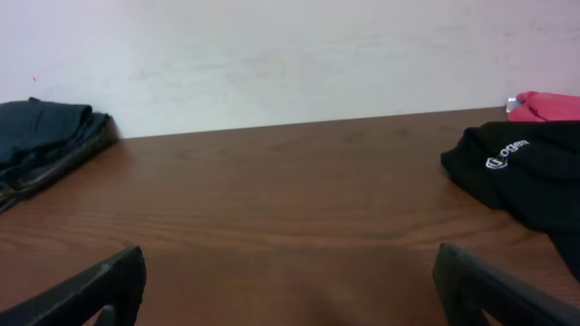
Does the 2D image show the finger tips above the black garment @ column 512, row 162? Nope.
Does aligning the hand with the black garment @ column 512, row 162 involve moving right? yep
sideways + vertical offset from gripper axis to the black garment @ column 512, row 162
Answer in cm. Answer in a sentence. Move 24.9 cm to the right and 6.4 cm down.
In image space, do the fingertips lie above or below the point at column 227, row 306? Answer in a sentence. The fingertips appear above the point at column 227, row 306 in the image.
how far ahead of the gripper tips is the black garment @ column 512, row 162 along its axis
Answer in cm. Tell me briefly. The black garment @ column 512, row 162: 22.5 cm.
